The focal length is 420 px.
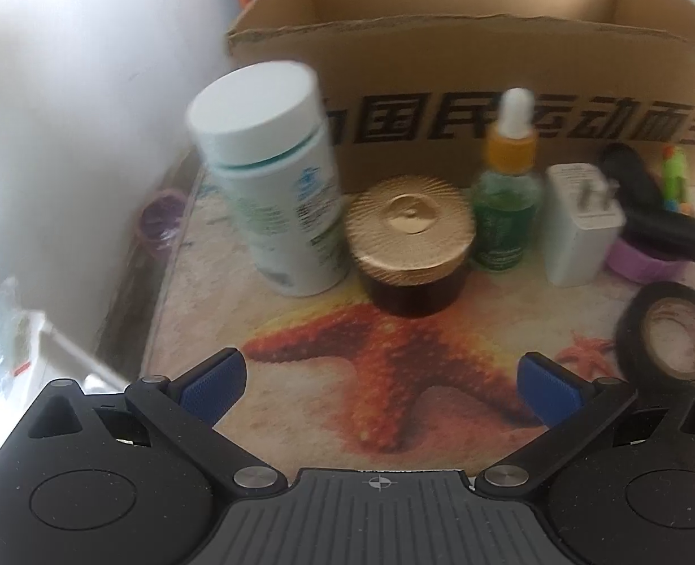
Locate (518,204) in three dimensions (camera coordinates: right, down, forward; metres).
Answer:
(0.068, -0.031, 0.157)

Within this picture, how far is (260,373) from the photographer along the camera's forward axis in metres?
0.181

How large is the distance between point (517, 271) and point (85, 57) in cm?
90.2

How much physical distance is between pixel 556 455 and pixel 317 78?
172mm

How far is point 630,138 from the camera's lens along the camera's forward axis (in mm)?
185

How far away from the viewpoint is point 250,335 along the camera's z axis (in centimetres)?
19.1

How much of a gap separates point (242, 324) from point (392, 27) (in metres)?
0.147

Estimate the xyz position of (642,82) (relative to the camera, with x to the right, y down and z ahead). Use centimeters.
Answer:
(14.4, -9.7, 15.4)

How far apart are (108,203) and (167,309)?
2.578ft

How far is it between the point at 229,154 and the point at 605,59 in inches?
6.63

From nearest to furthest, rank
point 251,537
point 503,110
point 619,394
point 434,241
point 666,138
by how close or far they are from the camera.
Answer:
point 251,537, point 619,394, point 503,110, point 434,241, point 666,138

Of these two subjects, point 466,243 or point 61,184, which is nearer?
point 466,243

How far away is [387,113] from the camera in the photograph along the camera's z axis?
0.623 feet

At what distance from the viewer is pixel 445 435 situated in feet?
0.517

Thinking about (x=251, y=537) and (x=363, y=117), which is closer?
(x=251, y=537)

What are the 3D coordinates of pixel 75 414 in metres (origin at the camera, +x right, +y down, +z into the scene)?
(-0.058, 0.029, 0.074)

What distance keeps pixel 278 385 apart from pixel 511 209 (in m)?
0.121

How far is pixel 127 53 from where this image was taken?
793 mm

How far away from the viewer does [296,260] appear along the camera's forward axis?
0.587ft

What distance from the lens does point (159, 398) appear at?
8.6 cm

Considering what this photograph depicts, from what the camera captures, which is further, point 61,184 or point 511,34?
point 61,184

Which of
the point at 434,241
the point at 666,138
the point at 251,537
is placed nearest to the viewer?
the point at 251,537

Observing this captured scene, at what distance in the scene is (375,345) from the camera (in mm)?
183
